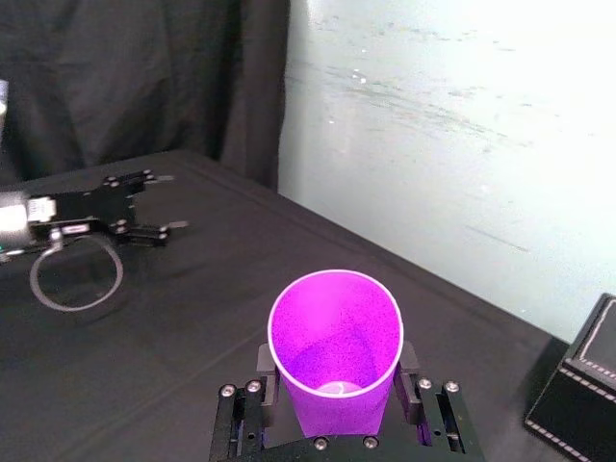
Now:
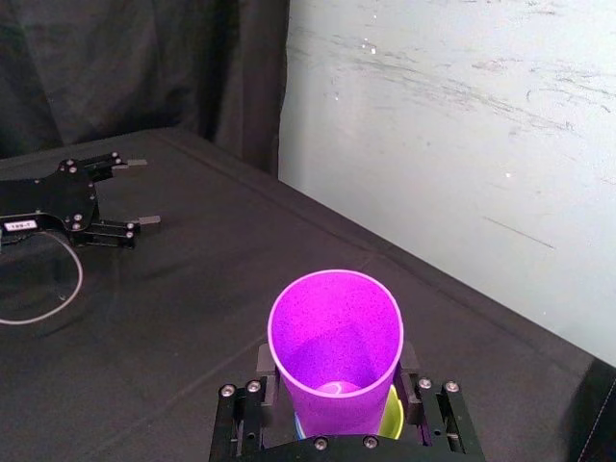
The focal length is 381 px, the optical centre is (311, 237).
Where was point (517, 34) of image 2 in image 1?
[484, 66]
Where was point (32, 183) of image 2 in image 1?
[83, 195]
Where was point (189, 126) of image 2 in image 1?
[197, 148]
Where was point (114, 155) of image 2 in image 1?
[145, 172]
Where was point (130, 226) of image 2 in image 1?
[162, 229]
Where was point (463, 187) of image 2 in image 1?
[446, 199]
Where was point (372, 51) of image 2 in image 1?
[362, 80]
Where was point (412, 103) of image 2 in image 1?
[398, 125]
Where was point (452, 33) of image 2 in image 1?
[431, 65]
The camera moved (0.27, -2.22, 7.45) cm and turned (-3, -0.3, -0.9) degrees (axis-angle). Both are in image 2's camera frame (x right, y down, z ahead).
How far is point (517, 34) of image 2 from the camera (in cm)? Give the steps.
Match in image 1: (484, 66)
Lens distortion: small
Corrected for the turn = (484, 66) rotated by (3, 0.3, 0.9) degrees = (494, 44)
Parallax in x = 494 − 517 = -23 px
Pixels from centre = 494 − 311 = 183 px
Depth = (focal length × move right − pixels from centre × move ahead) ÷ parallax = (381 × 0.27 − 183 × 7.45) ÷ (-23) = (102.87 − 1363.35) ÷ (-23) = -1260.48 ÷ (-23) = 54.8 cm
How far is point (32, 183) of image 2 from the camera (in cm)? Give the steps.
Match in image 1: (83, 195)
Lens distortion: small
Corrected for the turn = (83, 195) rotated by (3, 0.3, 0.9) degrees = (85, 171)
Parallax in x = 85 − 32 = 53 px
Pixels from centre = 85 − 311 = -226 px
Depth = (focal length × move right − pixels from centre × move ahead) ÷ parallax = (381 × 0.27 − (-226) × 7.45) ÷ 53 = (102.87 − (-1683.7)) ÷ 53 = 1786.57 ÷ 53 = 33.7 cm
